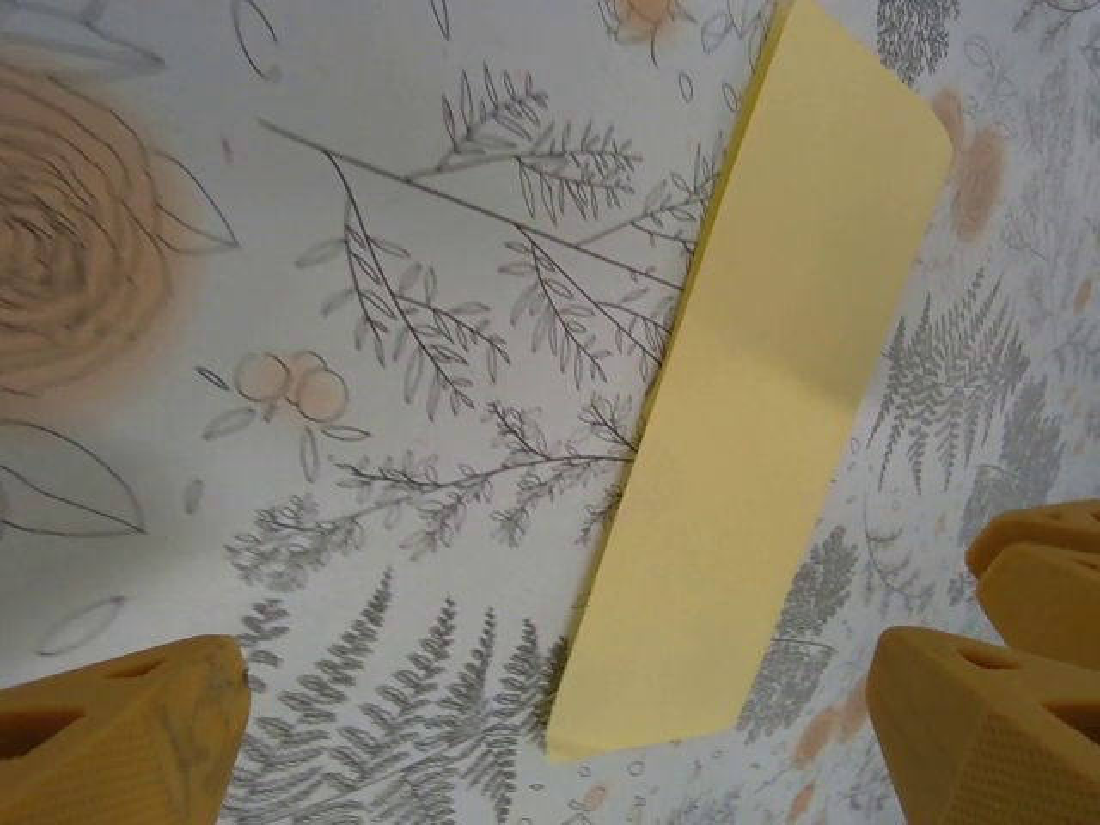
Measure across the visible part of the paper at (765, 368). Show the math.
True size ≈ 21.4 cm
Edge pixels: (636, 746), (873, 55)
Size in pixels = √((873 - 636)² + (746 - 55)²) = 731 px
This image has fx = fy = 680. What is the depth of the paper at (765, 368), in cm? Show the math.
Depth = focal length · true size / size in pixels = 680 · 21.4 / 731 = 19.9 cm
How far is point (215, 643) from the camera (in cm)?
8.8
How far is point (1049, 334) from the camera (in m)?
0.347
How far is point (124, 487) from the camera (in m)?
0.101
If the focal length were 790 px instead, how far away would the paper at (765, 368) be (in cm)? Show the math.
Depth = focal length · true size / size in pixels = 790 · 21.4 / 731 = 23.1 cm
